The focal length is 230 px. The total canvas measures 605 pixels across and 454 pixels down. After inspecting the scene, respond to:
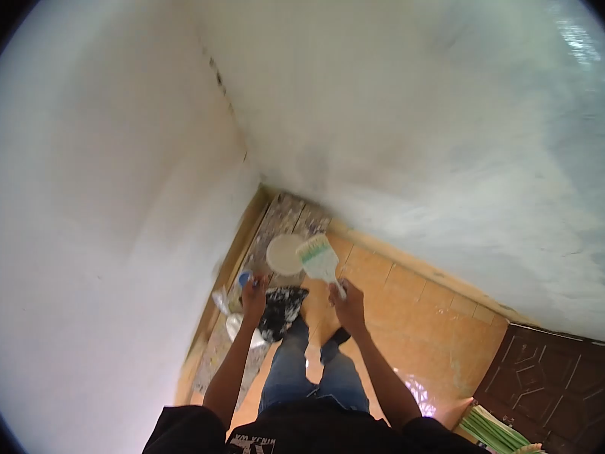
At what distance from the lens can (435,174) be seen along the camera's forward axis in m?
0.37

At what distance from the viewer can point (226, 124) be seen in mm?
483

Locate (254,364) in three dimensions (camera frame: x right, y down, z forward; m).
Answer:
(-0.221, 0.606, 0.890)

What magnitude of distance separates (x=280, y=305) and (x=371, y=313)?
794 millimetres

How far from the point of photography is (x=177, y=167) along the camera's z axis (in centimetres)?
41.0

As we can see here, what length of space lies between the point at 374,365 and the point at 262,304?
317 mm

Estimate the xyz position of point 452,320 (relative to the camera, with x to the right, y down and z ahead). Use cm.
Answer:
(110.6, 67.9, 135.3)

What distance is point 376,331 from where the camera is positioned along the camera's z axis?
1.37 metres

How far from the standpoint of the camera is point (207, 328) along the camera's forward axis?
1.10 m

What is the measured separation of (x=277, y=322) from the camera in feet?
2.86

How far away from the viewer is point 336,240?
1454 millimetres

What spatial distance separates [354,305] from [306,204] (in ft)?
1.85

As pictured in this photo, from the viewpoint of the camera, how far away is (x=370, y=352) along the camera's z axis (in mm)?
436

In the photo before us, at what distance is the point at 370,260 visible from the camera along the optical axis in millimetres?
1429

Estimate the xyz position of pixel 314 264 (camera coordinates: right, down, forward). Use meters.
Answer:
(0.024, 0.078, 0.479)
